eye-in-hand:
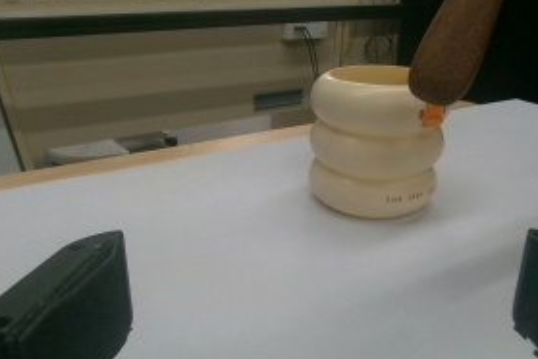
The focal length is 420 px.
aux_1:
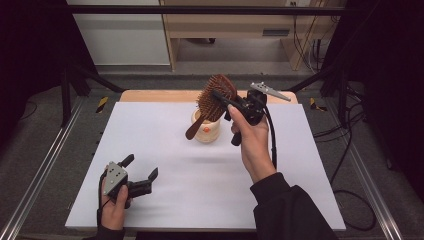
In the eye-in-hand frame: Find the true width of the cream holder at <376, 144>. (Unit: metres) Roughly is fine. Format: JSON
{"value_m": 0.09}

